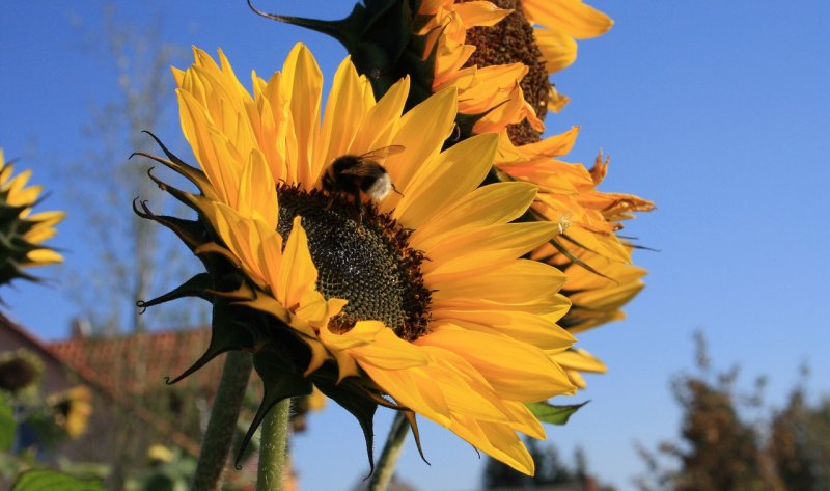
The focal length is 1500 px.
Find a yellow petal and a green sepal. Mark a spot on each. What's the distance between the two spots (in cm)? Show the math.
Yellow petal: pixel (505, 362), depth: about 35.7 cm
Green sepal: pixel (273, 387), depth: about 33.2 cm
Gap across the image: about 5.3 cm
Depth gap = 35.7 - 33.2 = 2.5 cm
Total distance = sqrt(gap across the image^2 + depth gap^2) = sqrt(5.3^2 + 2.5^2) = 5.9 cm
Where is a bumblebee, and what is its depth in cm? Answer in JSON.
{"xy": [361, 175], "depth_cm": 38.5}
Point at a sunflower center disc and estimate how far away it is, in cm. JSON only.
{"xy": [360, 260], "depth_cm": 40.8}
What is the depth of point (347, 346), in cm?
32.4
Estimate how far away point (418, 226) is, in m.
0.398
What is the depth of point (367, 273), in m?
0.408
